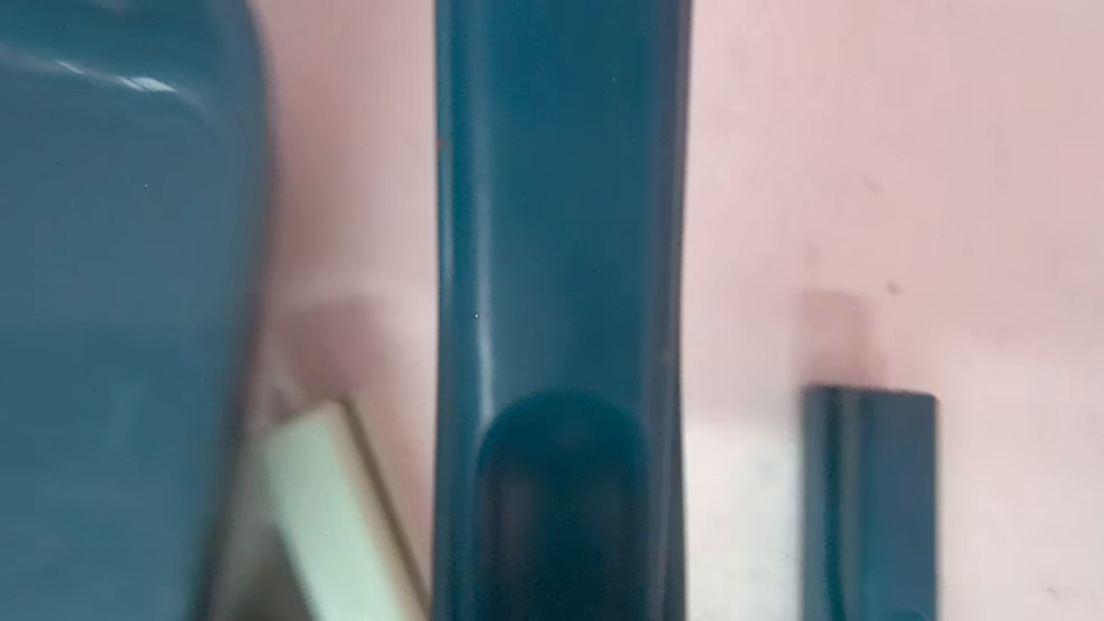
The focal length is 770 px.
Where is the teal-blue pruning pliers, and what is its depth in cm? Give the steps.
Pixel: (557, 154)
Endpoints: (439, 360), (680, 361)
Size in the image = √((680 - 439)² + (361 - 360)²) = 241 px
Actual size ≈ 2.2 cm
Depth = focal length · actual size / size in the image = 770 · 2.2 / 241 = 7.0 cm
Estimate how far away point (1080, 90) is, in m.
0.237
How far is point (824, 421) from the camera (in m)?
0.200
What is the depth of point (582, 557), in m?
0.071
